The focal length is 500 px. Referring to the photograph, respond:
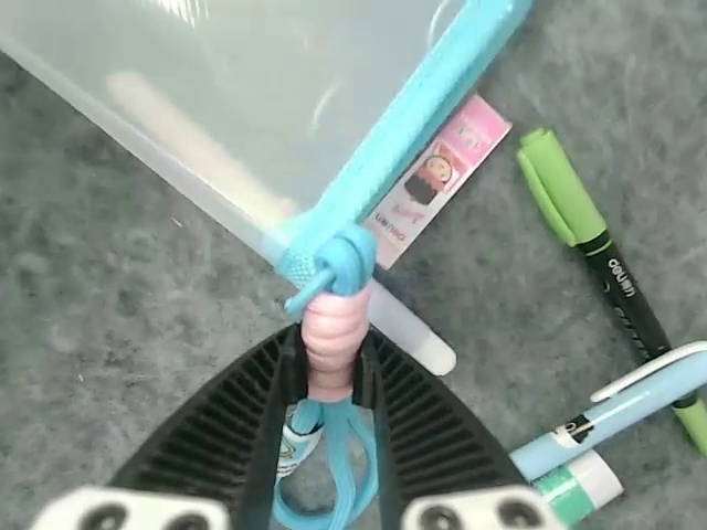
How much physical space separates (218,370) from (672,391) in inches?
6.24

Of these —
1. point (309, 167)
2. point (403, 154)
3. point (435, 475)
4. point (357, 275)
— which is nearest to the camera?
point (435, 475)

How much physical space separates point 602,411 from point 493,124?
0.108 meters

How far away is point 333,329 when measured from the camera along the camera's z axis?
0.123 metres

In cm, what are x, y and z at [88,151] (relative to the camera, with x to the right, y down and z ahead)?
(-9.0, -3.7, 16.4)

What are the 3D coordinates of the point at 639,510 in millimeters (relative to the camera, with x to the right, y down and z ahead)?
(108, 96, 196)

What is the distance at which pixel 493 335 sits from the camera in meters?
0.183

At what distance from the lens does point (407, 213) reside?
166 millimetres

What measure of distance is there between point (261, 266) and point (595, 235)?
0.379 ft

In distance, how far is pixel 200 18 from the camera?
162 millimetres

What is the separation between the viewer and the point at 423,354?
0.565ft

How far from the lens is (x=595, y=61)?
0.175 metres

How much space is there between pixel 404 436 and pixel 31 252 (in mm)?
143

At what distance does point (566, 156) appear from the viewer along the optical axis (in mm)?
177

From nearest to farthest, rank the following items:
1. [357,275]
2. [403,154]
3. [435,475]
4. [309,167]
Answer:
[435,475] < [357,275] < [403,154] < [309,167]

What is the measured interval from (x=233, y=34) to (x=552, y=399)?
0.171 meters

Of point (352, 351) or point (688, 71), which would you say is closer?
point (352, 351)

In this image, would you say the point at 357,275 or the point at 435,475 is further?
the point at 357,275

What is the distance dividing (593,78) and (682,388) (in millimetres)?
112

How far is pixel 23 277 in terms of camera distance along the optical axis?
0.548 ft

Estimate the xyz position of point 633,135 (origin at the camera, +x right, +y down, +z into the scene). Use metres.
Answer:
(0.096, -0.047, 0.179)

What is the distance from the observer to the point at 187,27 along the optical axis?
0.530 feet

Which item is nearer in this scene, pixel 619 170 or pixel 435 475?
pixel 435 475
